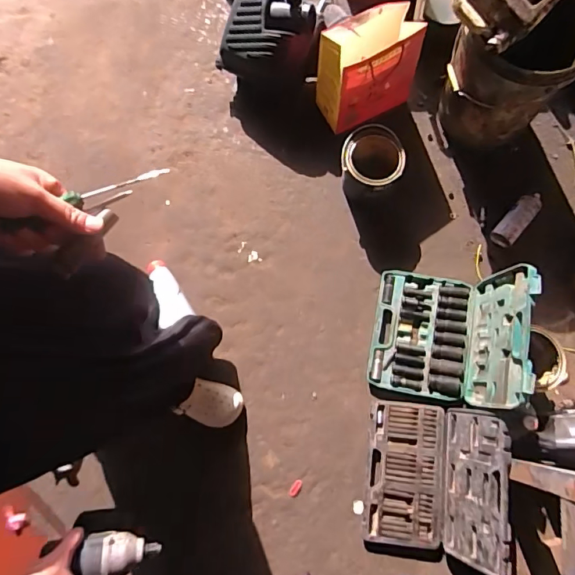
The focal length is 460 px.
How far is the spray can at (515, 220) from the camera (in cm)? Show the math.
Endpoints: (539, 194), (495, 245)
Physical span ≈ 19.4 cm
Span in the image = √((539 − 495)² + (245 − 194)²) = 67 px
Depth = focal length × physical span / span in the image = 460 × 19.4 / 67 = 133.2 cm
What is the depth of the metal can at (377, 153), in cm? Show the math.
Endpoints: (373, 123), (373, 190)
Physical span ≈ 18.6 cm
Span in the image = 190 − 123 = 67 px
Depth = focal length × physical span / span in the image = 460 × 18.6 / 67 = 127.7 cm
